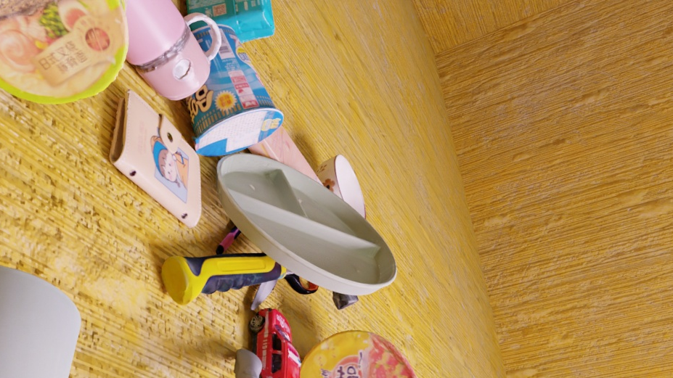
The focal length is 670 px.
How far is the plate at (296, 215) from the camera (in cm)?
73.2
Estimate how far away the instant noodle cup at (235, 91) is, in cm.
69.4
